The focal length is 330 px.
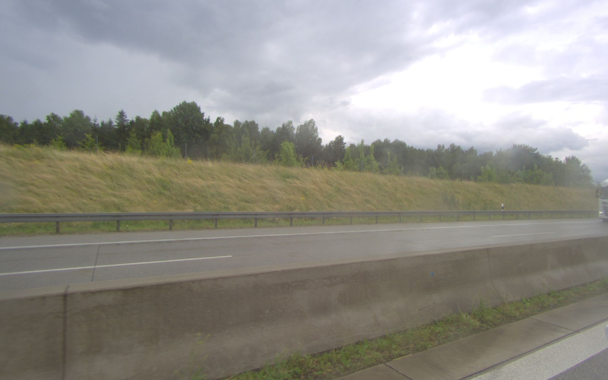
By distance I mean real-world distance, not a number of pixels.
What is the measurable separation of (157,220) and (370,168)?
77.4 ft

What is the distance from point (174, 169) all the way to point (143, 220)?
18.8 feet

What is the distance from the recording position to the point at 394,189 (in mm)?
28832

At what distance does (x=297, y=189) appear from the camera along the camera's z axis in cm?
2423

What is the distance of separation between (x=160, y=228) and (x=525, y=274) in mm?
12512

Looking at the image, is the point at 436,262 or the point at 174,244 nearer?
the point at 436,262

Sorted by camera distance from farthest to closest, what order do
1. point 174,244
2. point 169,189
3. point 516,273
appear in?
1. point 169,189
2. point 174,244
3. point 516,273

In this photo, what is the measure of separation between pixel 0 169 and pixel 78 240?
11.1m

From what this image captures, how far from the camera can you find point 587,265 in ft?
23.4

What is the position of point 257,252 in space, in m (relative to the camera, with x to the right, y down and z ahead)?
(-1.23, 1.59, 8.70)

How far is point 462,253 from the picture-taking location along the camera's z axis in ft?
14.5

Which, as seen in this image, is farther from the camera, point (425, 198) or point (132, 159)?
point (425, 198)

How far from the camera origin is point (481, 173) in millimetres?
45244

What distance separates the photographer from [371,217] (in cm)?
2366

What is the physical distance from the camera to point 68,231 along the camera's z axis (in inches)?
468

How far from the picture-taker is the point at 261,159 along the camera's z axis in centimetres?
2615

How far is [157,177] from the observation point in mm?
19915

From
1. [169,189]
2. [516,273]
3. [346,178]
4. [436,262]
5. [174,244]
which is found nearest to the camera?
[436,262]

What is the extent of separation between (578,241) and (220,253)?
7700mm

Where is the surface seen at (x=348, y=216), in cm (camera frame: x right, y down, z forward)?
(312, 177, 2304)

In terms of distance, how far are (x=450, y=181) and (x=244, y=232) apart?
30.4 metres

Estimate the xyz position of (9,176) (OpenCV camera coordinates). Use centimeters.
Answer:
(-1470, -62, 1636)

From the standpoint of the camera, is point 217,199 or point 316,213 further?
point 217,199
